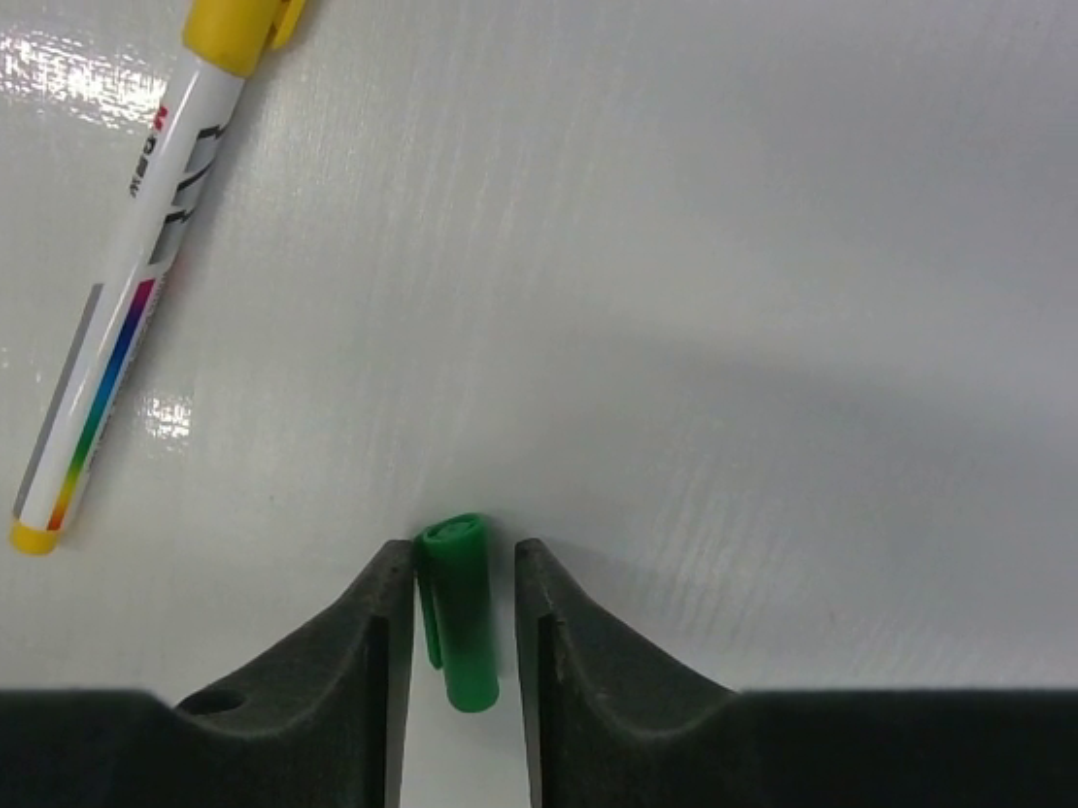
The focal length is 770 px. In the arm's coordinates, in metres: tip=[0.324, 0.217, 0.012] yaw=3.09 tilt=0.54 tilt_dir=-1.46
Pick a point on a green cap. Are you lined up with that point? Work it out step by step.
Green cap: at (449, 552)
Where the gripper would land: (463, 555)
Gap right in the picture ≈ -0.001 m
Gap up in the picture ≈ 0.004 m
Picture right, in the arm's axes = (cos(yaw), sin(yaw)) = (cos(3.09), sin(3.09)) = (-0.999, 0.052)
Picture up, in the arm's axes = (-sin(yaw), cos(yaw)) = (-0.052, -0.999)
Move = gap right × picture right + gap up × picture up = -0.001 × (-0.999, 0.052) + 0.004 × (-0.052, -0.999) = (0.001, -0.004) m
New position = tip + move = (0.324, 0.217) + (0.001, -0.004) = (0.325, 0.213) m
Distance to move = √(0.001² + (-0.004)²) = 0.004 m
Lined up (within 0.02 m)? 0.004 < 0.02, so yes
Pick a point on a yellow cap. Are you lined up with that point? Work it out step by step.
Yellow cap: at (230, 32)
Where the gripper would land: (463, 555)
Gap right in the picture ≈ -0.032 m
Gap up in the picture ≈ 0.089 m
Picture right, in the arm's axes = (cos(yaw), sin(yaw)) = (cos(3.09), sin(3.09)) = (-0.999, 0.052)
Picture up, in the arm's axes = (-sin(yaw), cos(yaw)) = (-0.052, -0.999)
Move = gap right × picture right + gap up × picture up = -0.032 × (-0.999, 0.052) + 0.089 × (-0.052, -0.999) = (0.027, -0.091) m
New position = tip + move = (0.324, 0.217) + (0.027, -0.091) = (0.351, 0.126) m
Distance to move = √(0.027² + (-0.091)²) = 0.095 m
Lined up (within 0.02 m)? 0.095 ≥ 0.02, so no
